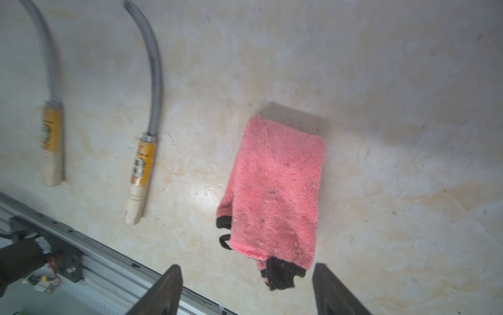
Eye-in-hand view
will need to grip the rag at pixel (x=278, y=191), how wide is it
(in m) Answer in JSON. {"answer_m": 0.107}
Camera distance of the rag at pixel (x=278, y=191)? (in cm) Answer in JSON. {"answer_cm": 16.3}
